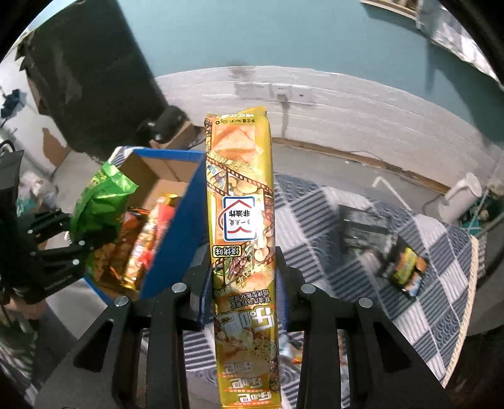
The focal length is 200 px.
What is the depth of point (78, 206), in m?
0.156
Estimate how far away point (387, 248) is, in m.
0.280
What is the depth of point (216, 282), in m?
0.098
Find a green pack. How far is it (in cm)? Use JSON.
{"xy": [100, 206], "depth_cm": 15.8}
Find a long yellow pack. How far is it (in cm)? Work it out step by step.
Pixel: (238, 139)
Endpoints: (211, 260), (274, 257)
Span in the image = sqrt((274 - 211)**2 + (260 - 257)**2) = 63 px
Actual span ~ 3.4 cm
Distance = focal length * actual span / span in the image = 200 * 3.4 / 63 = 10.8 cm
